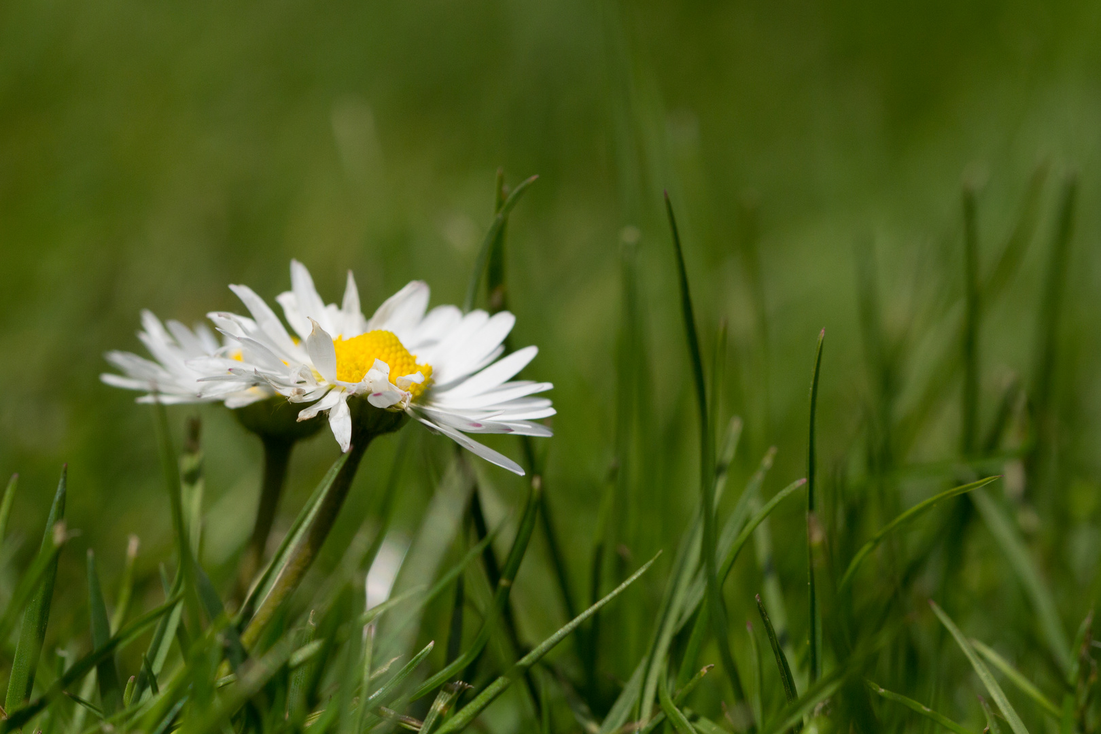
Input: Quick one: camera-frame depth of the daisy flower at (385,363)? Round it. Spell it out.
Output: eight centimetres
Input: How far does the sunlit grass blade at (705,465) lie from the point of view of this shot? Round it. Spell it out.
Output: eight centimetres
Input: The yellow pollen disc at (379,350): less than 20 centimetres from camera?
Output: yes
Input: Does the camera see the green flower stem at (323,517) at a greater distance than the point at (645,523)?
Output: no
